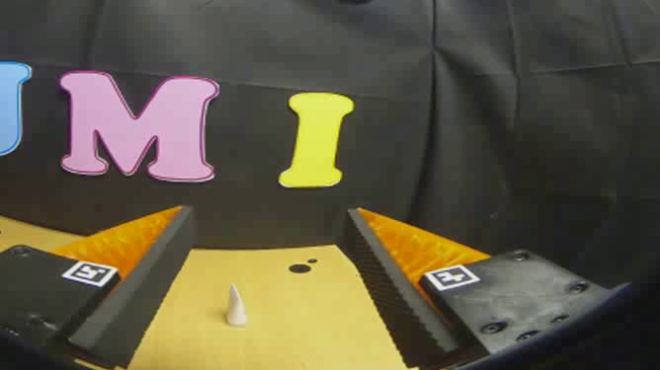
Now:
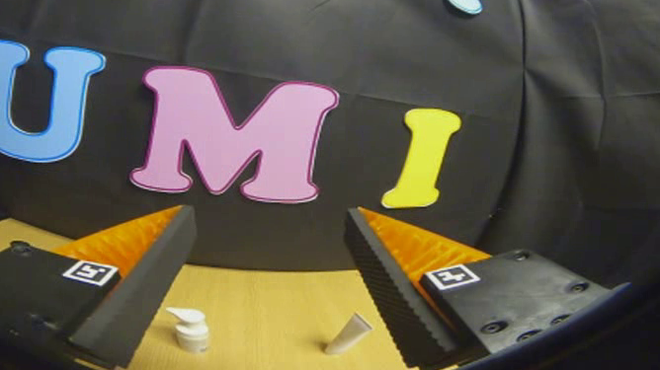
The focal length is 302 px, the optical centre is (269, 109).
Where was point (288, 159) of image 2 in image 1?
[180, 143]
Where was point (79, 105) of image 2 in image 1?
[16, 108]
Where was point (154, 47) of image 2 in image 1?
[67, 56]
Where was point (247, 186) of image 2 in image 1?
[151, 168]
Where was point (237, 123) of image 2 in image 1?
[134, 114]
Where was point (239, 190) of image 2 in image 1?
[146, 171]
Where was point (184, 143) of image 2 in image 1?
[96, 133]
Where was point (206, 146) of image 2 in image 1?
[114, 135]
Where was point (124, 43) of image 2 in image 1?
[44, 55]
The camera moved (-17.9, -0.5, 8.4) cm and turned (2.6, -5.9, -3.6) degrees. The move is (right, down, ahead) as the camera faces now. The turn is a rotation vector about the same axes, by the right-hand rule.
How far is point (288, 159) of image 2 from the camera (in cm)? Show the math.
Same point in image 1: (180, 143)
Lens distortion: too large to triangulate
Depth ≈ 57.6 cm
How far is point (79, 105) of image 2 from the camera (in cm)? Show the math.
Same point in image 1: (16, 108)
Lens distortion: too large to triangulate
Depth ≈ 50.8 cm
